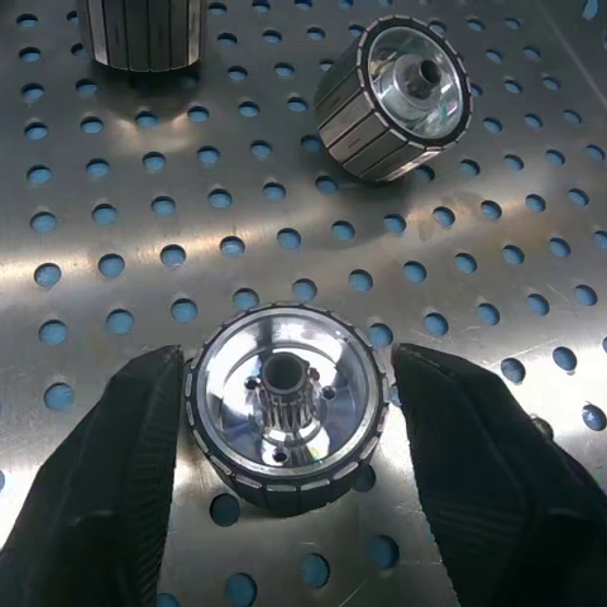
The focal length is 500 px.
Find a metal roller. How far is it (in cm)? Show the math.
Position in the image: (129, 34)
Opposite edges: (82, 36), (200, 36)
Apparent span = 200 - 82 = 118 px
Physical span ≈ 4.0 cm
Distance from the camera = focal length * physical span / apparent span = 500 * 4.0 / 118 = 16.9 cm
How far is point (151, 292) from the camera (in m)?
0.141
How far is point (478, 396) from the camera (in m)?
0.076
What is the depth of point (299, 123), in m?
0.176
